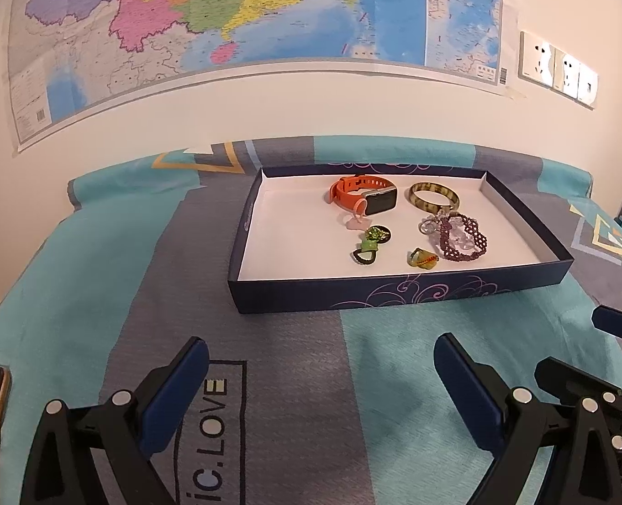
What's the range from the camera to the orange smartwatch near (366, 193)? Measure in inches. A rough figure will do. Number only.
10
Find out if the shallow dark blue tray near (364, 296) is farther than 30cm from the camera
No.
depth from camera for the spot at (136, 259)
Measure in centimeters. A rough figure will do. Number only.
24
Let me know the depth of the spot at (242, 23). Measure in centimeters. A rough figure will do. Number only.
27
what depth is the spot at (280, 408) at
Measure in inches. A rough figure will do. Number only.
5
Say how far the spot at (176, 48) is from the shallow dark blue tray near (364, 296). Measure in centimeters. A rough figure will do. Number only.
39
